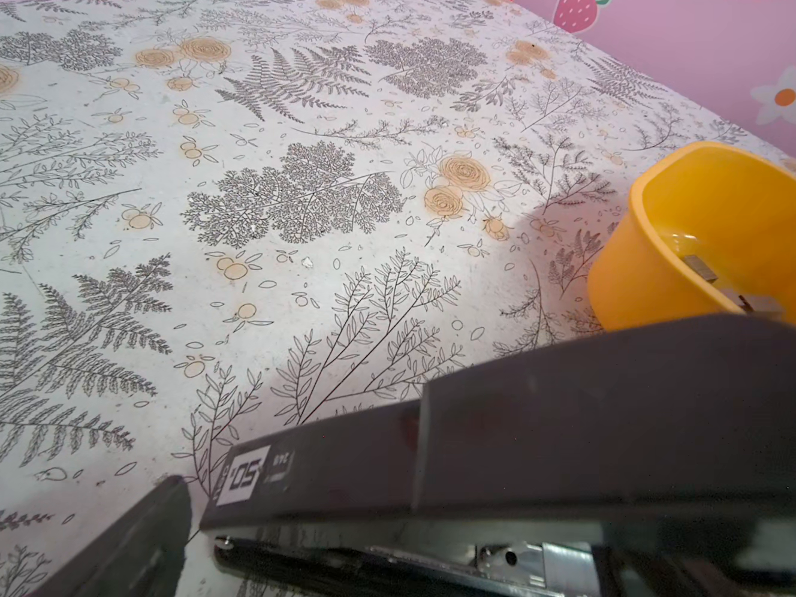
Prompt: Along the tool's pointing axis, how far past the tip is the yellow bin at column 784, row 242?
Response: roughly 17.7 cm

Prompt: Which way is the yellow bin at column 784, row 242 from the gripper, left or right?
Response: right

